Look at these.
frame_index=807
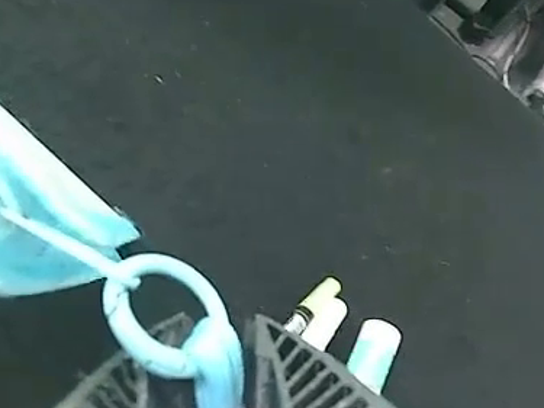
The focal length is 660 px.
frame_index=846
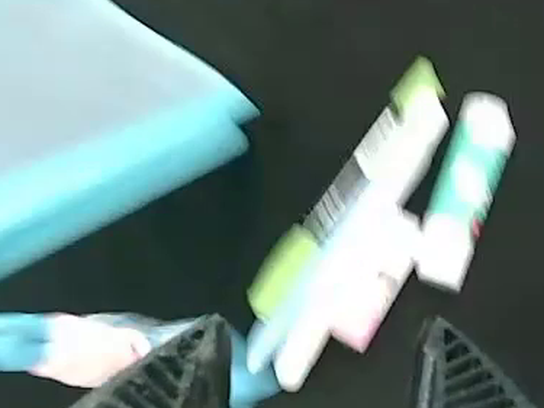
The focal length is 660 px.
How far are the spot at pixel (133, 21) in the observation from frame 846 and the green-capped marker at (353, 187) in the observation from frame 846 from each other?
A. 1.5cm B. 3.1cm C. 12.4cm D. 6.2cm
C
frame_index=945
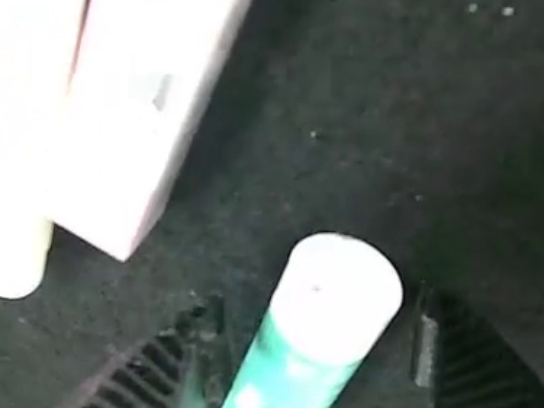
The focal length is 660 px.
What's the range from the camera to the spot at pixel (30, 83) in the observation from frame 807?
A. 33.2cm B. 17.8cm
A
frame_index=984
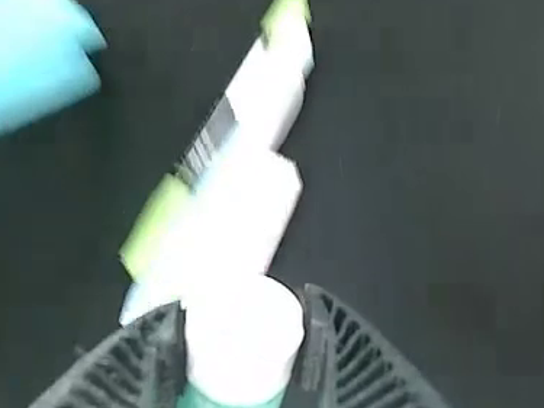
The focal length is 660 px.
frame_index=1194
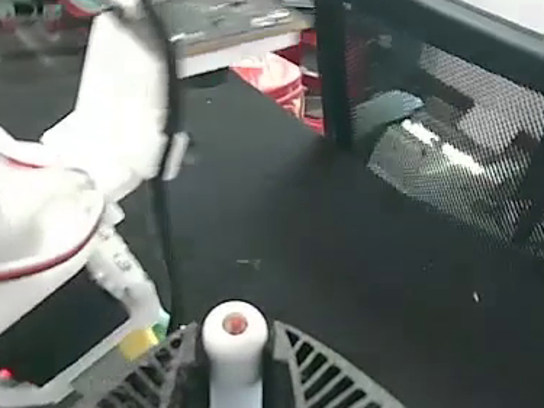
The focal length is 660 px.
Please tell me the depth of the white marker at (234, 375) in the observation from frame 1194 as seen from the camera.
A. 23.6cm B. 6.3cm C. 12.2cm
C
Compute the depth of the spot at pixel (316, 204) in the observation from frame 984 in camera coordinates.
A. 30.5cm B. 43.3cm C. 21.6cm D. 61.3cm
A
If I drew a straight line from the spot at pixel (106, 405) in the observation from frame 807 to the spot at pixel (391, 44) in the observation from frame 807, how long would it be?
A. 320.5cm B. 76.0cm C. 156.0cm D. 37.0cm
D
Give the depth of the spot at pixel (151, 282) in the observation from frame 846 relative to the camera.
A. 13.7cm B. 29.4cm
B
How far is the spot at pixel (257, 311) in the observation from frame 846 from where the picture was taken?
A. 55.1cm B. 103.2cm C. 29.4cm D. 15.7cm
C
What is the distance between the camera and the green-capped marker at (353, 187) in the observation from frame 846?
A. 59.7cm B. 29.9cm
B
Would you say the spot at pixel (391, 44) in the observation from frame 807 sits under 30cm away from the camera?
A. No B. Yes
A
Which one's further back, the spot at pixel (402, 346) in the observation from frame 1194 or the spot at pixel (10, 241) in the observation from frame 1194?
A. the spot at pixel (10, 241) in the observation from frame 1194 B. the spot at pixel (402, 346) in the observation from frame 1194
B
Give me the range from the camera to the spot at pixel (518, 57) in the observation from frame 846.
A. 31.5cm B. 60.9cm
A
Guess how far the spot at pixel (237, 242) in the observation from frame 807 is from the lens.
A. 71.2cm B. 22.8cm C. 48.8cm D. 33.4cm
D
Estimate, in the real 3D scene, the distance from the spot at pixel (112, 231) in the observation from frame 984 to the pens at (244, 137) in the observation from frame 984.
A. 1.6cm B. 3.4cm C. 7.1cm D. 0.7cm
C
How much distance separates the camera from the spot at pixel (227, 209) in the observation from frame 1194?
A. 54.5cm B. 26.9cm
A
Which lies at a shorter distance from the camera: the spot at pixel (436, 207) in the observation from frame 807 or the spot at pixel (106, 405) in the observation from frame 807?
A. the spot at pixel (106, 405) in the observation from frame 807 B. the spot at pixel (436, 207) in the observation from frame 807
A
